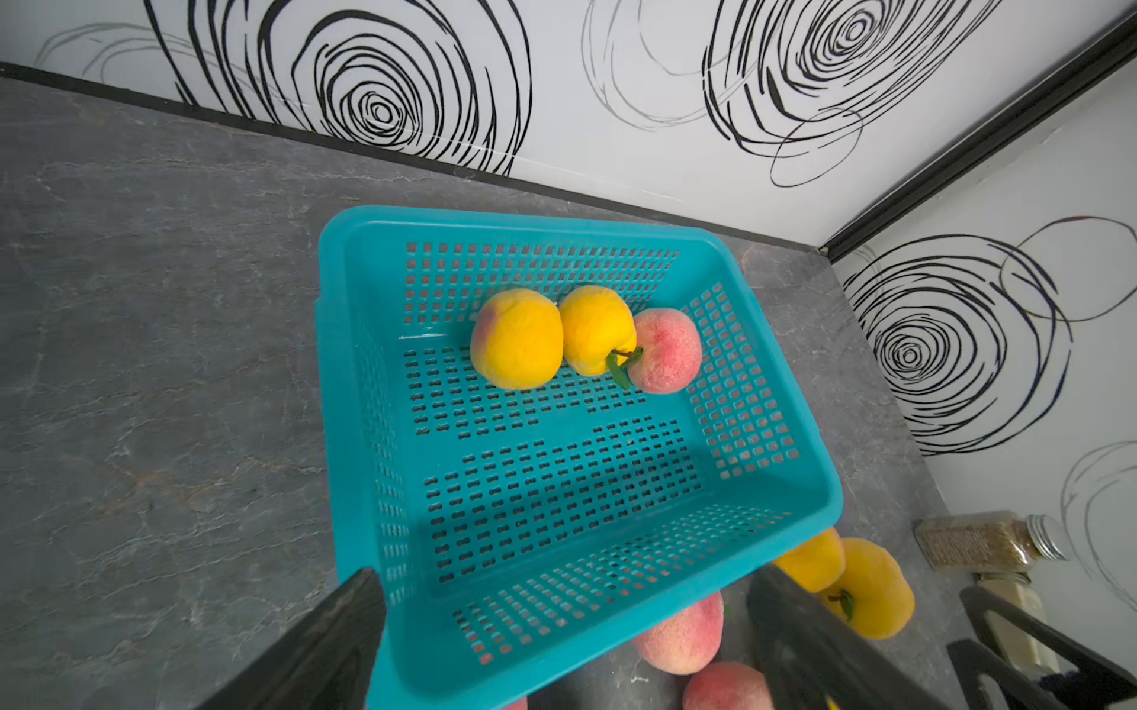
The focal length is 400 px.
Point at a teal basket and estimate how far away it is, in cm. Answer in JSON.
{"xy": [793, 467], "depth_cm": 34.0}
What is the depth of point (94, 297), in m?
0.263
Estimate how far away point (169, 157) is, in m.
0.319
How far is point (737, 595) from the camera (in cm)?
36.5
